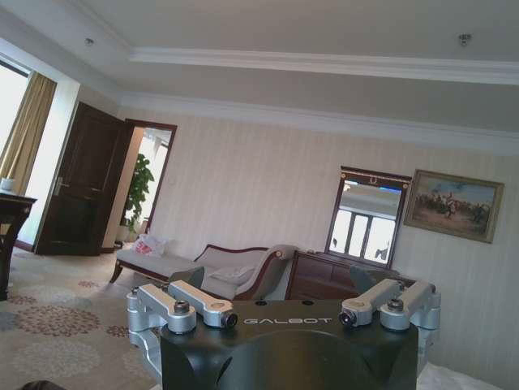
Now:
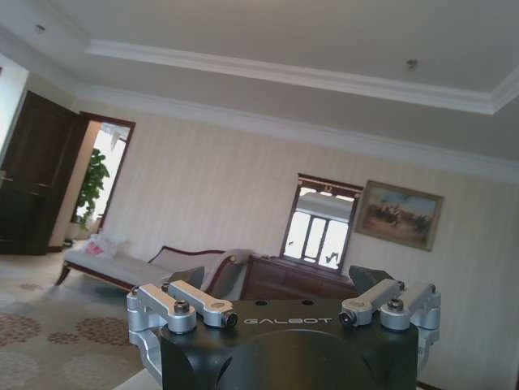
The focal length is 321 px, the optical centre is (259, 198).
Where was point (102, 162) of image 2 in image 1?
[147, 166]
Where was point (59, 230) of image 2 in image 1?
[110, 232]
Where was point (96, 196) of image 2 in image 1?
[143, 199]
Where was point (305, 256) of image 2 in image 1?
[350, 250]
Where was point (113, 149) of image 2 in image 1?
[157, 154]
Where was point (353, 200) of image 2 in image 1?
[400, 191]
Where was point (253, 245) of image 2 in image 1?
[298, 241]
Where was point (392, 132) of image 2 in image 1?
[442, 117]
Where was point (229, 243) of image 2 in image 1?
[272, 240]
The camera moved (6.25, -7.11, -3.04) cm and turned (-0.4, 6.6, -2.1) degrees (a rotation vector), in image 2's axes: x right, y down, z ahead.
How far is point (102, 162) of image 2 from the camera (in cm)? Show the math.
Match in image 1: (147, 166)
Lens distortion: small
With the camera's turn undone = (147, 166) rotated by (0.4, -6.6, 2.1) degrees = (105, 157)
Parallax in y = 157 − 162 = -5 px, too small to triangulate
Depth by eye ≈ 532.1 cm
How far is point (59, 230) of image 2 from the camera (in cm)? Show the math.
Match in image 1: (110, 232)
Lens distortion: small
With the camera's turn undone = (110, 232) rotated by (0.4, -6.6, 2.1) degrees = (61, 225)
Parallax in y = 225 − 230 = -5 px, too small to triangulate
Depth by eye ≈ 461.8 cm
